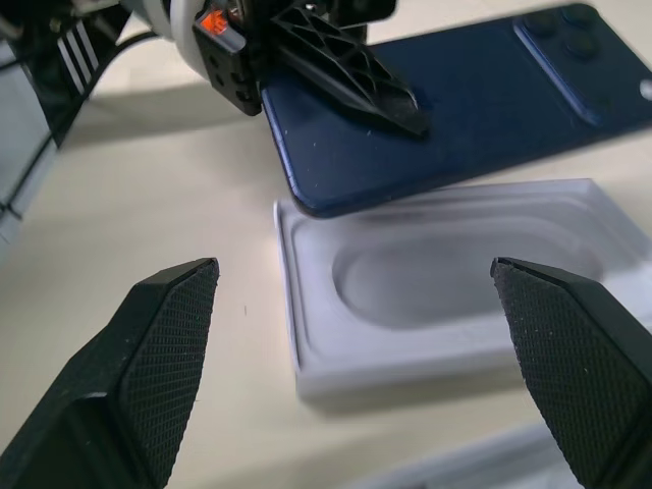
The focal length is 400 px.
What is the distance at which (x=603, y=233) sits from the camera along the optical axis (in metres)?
0.210

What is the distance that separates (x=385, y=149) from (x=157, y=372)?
10.8cm

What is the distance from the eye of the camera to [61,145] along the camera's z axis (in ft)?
0.870

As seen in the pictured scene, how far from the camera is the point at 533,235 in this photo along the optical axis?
209 mm

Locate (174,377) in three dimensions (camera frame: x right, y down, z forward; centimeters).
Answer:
(-2.6, 2.4, 7.2)

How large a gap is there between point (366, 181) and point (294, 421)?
0.297 feet

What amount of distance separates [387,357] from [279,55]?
12.8cm

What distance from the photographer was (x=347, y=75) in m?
0.144

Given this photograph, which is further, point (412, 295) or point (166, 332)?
point (412, 295)

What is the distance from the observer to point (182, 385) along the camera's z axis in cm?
7.5

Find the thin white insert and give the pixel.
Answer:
(457, 294)

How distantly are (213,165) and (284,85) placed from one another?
103mm

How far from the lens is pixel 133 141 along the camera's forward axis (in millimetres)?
266

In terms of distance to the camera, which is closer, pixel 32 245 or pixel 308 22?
pixel 308 22

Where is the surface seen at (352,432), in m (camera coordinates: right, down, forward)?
(0.012, 0.068, 0.144)

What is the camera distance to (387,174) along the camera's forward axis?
14.1 cm

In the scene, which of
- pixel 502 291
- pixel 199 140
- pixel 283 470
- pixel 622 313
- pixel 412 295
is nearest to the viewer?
pixel 622 313

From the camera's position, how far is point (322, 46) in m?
0.148
